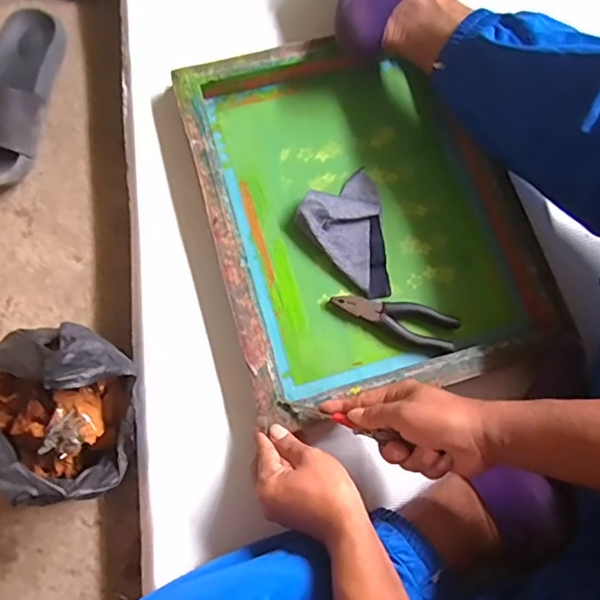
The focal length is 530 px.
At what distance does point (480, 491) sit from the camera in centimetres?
51.6

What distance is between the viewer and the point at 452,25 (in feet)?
1.96

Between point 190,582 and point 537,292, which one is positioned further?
point 537,292

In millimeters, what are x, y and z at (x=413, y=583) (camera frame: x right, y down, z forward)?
(102, 254, 479)

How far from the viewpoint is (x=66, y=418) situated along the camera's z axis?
1.790ft

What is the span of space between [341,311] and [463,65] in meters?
0.31

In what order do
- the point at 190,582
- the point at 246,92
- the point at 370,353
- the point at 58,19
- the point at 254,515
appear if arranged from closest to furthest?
the point at 190,582
the point at 254,515
the point at 370,353
the point at 246,92
the point at 58,19

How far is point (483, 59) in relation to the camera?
1.893 feet

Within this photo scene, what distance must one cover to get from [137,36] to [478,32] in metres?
0.43

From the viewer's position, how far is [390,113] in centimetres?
68.4

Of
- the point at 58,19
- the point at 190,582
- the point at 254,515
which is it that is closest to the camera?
the point at 190,582

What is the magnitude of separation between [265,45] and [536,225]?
41.1 cm

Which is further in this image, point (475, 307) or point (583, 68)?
point (475, 307)

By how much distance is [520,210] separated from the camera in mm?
625

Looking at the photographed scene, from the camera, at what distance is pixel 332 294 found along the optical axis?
62.6cm

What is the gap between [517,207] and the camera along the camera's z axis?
0.62 meters

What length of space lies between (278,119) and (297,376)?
32.7 cm

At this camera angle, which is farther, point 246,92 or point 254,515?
point 246,92

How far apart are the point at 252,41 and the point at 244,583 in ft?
2.08

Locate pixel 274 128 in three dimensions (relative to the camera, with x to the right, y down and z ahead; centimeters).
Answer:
(-3.2, -21.8, 68.0)

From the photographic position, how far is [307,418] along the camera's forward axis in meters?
0.56

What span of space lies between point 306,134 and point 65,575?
592 mm

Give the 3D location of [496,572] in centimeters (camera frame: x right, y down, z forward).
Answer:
(18.0, 24.9, 48.9)
